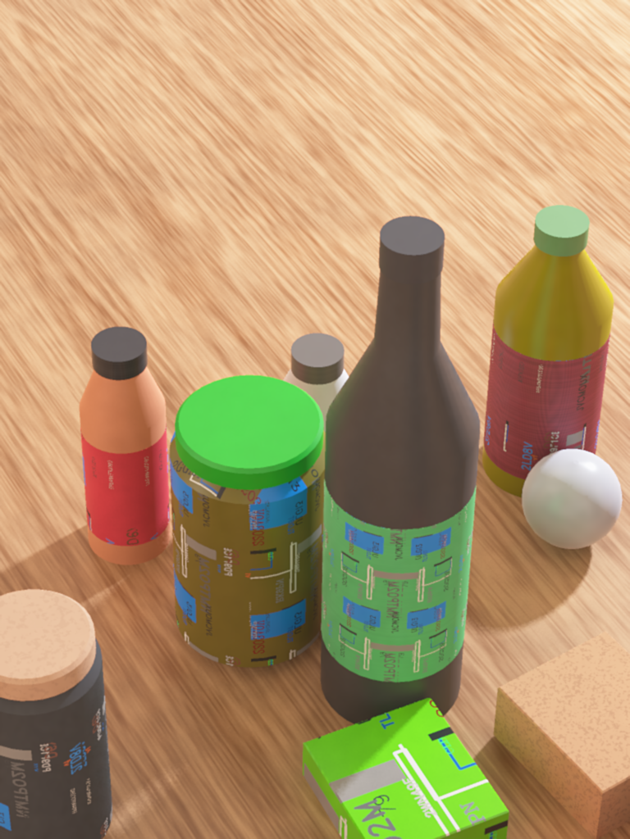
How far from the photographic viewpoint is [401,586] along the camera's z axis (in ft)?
3.88

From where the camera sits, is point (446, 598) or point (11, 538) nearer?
point (446, 598)

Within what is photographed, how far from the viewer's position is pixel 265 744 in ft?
4.10

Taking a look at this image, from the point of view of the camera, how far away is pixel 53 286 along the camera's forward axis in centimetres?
153.9

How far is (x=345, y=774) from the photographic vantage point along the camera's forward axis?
1.20 m

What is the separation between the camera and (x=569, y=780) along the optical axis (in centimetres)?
120.2

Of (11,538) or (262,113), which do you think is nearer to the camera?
(11,538)

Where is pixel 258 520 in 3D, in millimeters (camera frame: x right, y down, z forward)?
(-29, 52, 1210)

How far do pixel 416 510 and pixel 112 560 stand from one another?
26.0cm

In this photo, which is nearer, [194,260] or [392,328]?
[392,328]

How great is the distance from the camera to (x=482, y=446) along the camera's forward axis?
1.43 m

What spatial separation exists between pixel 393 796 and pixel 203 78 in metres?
0.70

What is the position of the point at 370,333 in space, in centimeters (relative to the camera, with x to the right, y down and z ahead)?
(3.5, -5.5, 150.7)

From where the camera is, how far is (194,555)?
1242 millimetres

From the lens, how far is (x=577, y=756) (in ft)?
3.92

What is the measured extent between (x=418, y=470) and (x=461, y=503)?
4.2cm

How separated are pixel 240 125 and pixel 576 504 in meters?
0.48
